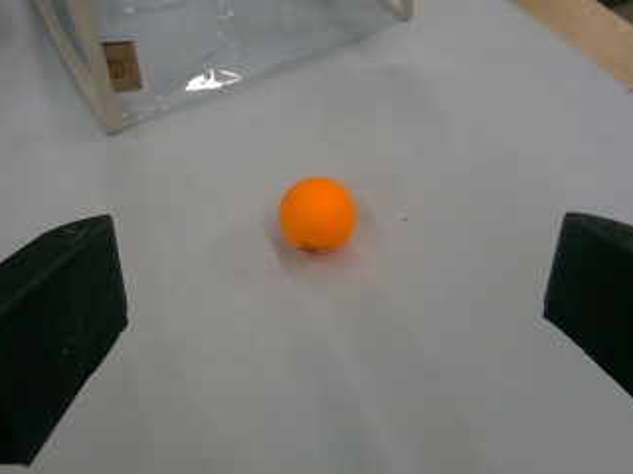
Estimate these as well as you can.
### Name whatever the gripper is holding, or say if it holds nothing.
Nothing

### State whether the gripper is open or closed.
Open

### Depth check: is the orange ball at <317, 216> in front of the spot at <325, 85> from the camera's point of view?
Yes

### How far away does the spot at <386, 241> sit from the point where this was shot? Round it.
24 cm

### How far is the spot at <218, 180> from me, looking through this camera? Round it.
26 cm

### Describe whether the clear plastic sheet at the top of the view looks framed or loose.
The clear plastic sheet looks framed, with pale edging along its sides.

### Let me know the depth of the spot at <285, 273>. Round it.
23 cm

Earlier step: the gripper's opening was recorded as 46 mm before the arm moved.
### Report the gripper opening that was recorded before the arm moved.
The recorded gripper opening was 46 mm.

